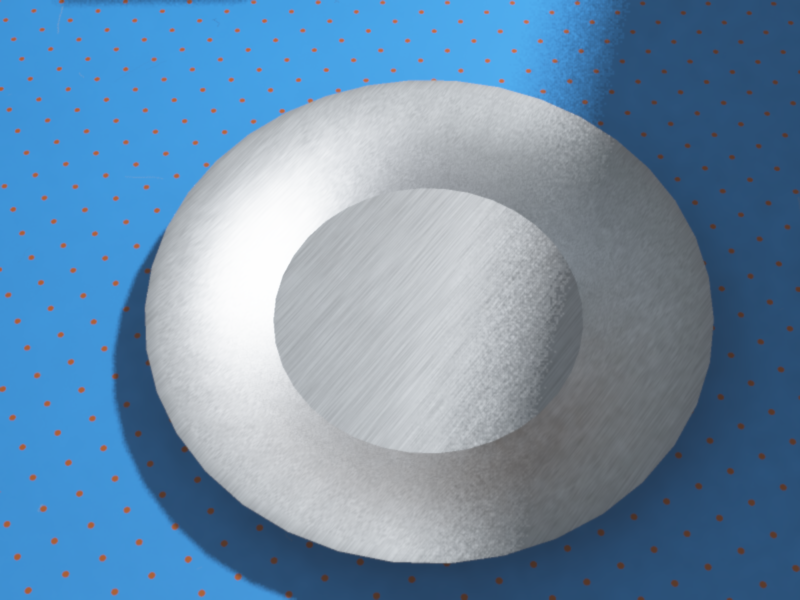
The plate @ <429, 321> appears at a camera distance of 36 cm.
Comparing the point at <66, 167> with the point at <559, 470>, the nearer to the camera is the point at <559, 470>.
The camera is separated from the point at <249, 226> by 37 cm.
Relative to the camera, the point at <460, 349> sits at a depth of 35 cm.
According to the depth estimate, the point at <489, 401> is 34 cm from the camera.
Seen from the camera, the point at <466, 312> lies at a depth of 36 cm.
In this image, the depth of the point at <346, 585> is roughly 32 cm.
